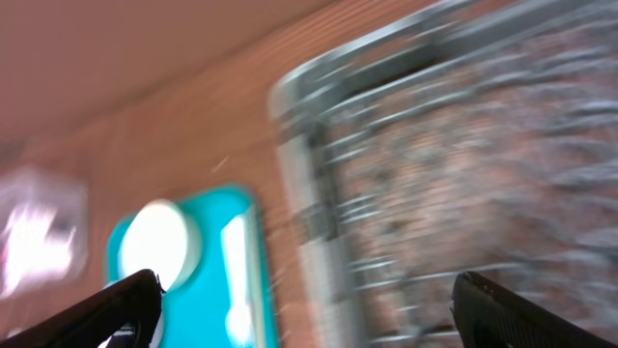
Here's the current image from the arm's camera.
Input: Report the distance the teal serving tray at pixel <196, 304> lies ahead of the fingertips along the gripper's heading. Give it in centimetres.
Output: 25.3 centimetres
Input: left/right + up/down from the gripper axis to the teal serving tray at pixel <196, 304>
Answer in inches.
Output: left: 6.2 inches, down: 11.1 inches
